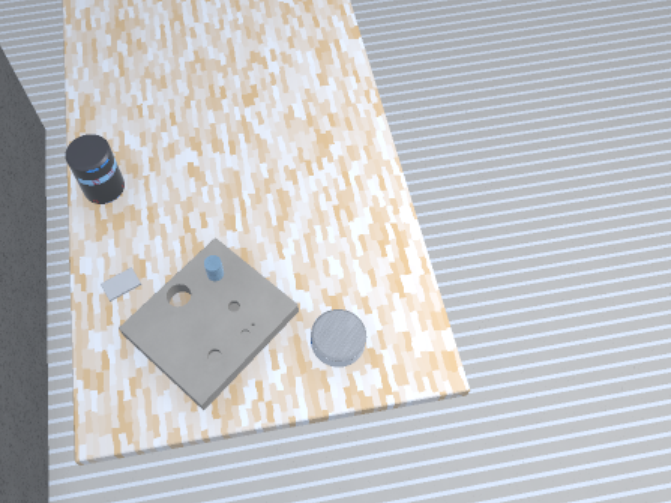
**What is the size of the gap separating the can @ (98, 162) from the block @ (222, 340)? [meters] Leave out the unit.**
0.198

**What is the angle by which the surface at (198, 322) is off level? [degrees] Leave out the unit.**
0

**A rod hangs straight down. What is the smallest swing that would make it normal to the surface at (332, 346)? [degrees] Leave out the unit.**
0

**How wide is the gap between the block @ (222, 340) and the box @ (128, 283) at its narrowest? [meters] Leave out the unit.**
0.043

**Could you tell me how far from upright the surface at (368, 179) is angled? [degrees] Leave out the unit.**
90

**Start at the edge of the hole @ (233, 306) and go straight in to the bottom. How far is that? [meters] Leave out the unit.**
0.010

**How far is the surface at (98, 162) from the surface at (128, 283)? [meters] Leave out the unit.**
0.201

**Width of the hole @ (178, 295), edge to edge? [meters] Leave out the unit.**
0.039

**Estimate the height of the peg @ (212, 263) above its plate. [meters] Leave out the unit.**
0.037

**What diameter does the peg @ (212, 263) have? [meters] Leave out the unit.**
0.028

